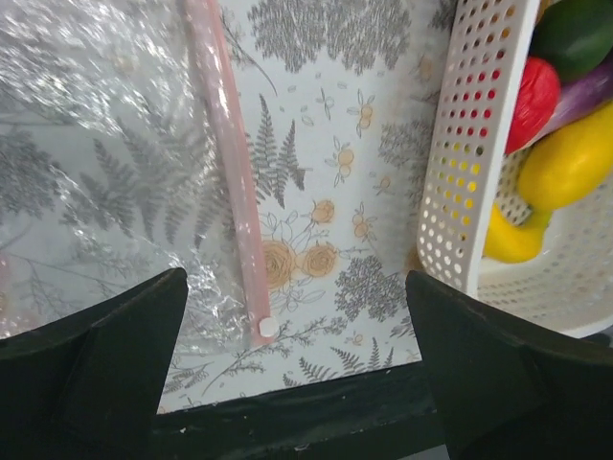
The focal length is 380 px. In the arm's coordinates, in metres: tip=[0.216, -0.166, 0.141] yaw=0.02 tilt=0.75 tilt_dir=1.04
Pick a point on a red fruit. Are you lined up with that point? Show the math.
Red fruit: at (541, 88)
Going straight down, the gripper lands at: (218, 218)
Gap right in the picture ≈ 0.198 m
Gap up in the picture ≈ 0.086 m
Picture right, in the arm's axes = (cos(yaw), sin(yaw)) = (cos(0.02), sin(0.02)) = (1.000, 0.020)
Picture up, in the arm's axes = (-sin(yaw), cos(yaw)) = (-0.020, 1.000)
Move = gap right · picture right + gap up · picture up = 0.198 · (1.000, 0.020) + 0.086 · (-0.020, 1.000) = (0.196, 0.090) m
Goal = tip + move = (0.216, -0.166) + (0.196, 0.090) = (0.412, -0.076) m
Distance to move = √(0.196² + 0.090²) = 0.216 m
Lined up (within 0.02 m)? 0.216 ≥ 0.02, so no
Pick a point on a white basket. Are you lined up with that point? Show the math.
White basket: at (560, 291)
Going straight down, the gripper lands at: (218, 218)
Gap right in the picture ≈ 0.317 m
Gap up in the picture ≈ -0.090 m
Picture right, in the arm's axes = (cos(yaw), sin(yaw)) = (cos(0.02), sin(0.02)) = (1.000, 0.020)
Picture up, in the arm's axes = (-sin(yaw), cos(yaw)) = (-0.020, 1.000)
Move = gap right · picture right + gap up · picture up = 0.317 · (1.000, 0.020) + (-0.090) · (-0.020, 1.000) = (0.319, -0.084) m
Goal = tip + move = (0.216, -0.166) + (0.319, -0.084) = (0.535, -0.250) m
Distance to move = √(0.319² + (-0.084)²) = 0.330 m
Lined up (within 0.02 m)? 0.330 ≥ 0.02, so no
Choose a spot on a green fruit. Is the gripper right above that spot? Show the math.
Green fruit: at (573, 34)
Going straight down, the gripper lands at: (218, 218)
Gap right in the picture ≈ 0.236 m
Gap up in the picture ≈ 0.124 m
Picture right, in the arm's axes = (cos(yaw), sin(yaw)) = (cos(0.02), sin(0.02)) = (1.000, 0.020)
Picture up, in the arm's axes = (-sin(yaw), cos(yaw)) = (-0.020, 1.000)
Move = gap right · picture right + gap up · picture up = 0.236 · (1.000, 0.020) + 0.124 · (-0.020, 1.000) = (0.234, 0.129) m
Goal = tip + move = (0.216, -0.166) + (0.234, 0.129) = (0.450, -0.037) m
Distance to move = √(0.234² + 0.129²) = 0.267 m
Lined up (within 0.02 m)? 0.267 ≥ 0.02, so no
